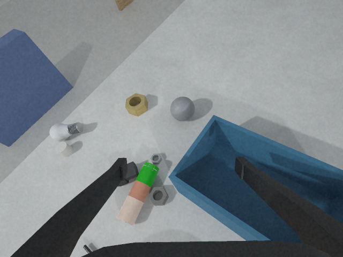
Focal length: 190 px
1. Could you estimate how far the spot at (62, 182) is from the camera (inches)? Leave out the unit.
10.7
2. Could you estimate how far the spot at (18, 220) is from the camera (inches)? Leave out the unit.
10.0
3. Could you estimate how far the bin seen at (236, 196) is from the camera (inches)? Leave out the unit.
8.3
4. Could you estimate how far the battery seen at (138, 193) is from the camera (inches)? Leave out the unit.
8.6
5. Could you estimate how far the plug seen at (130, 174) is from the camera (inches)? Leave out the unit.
9.4
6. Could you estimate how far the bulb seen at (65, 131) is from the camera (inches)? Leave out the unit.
11.7
